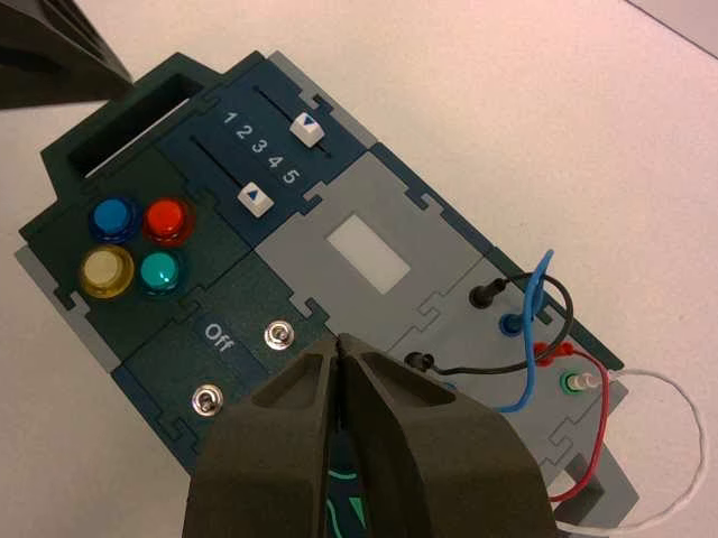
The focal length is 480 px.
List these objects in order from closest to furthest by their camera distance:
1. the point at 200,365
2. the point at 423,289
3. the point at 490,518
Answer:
the point at 490,518
the point at 200,365
the point at 423,289

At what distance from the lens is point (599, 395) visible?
0.278 meters

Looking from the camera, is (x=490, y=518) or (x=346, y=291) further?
(x=346, y=291)

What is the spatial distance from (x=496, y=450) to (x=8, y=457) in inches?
13.71

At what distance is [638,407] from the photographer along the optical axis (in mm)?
362

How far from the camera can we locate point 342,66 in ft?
1.390

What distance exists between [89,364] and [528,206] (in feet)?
1.168

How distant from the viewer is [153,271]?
10.33 inches

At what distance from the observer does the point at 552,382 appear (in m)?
0.277

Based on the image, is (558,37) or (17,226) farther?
(558,37)

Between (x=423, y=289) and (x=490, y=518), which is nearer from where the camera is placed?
(x=490, y=518)

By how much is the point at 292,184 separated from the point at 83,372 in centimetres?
19.7

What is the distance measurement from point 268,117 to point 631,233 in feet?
0.979

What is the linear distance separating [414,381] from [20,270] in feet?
1.161

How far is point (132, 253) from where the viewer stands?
27.3cm

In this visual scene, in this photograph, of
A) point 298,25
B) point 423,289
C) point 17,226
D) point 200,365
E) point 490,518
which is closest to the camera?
point 490,518

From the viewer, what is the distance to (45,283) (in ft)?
0.864

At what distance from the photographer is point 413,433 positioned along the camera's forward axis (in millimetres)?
80

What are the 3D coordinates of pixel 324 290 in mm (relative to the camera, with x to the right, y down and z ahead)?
(-21, 13, 279)

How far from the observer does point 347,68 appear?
424mm

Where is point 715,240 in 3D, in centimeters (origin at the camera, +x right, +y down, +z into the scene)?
(27.9, -2.3, 40.4)

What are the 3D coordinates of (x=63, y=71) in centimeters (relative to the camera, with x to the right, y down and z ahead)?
(-11.0, -7.4, 16.6)

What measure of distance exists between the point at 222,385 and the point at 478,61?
35.8cm
